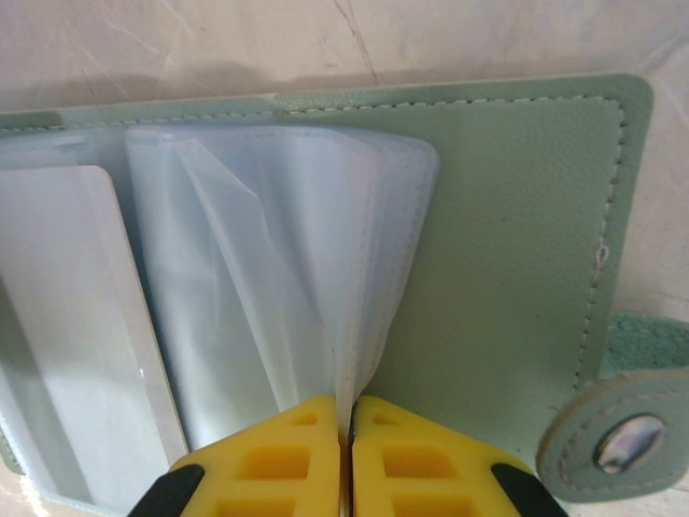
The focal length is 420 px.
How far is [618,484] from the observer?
0.273 ft

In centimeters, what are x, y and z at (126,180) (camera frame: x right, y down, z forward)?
(-4.1, -1.5, 8.0)

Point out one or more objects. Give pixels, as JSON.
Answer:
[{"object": "clear sleeve", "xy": [292, 270]}]

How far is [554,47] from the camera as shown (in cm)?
6.5

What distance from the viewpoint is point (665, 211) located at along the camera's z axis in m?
0.071

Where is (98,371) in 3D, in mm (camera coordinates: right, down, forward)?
(-57, 26, 98)

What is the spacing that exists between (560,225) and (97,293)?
93mm

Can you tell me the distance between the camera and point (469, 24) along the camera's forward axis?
2.62 inches

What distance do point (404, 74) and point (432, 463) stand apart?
0.065 m

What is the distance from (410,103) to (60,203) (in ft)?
0.230

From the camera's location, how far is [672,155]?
0.068 meters

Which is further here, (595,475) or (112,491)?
(112,491)

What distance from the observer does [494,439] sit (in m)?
0.091

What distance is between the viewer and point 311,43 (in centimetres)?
7.2

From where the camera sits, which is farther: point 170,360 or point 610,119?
point 170,360

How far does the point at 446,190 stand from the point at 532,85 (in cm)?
2.1

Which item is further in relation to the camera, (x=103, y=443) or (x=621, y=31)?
(x=103, y=443)

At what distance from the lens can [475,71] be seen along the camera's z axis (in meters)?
0.069
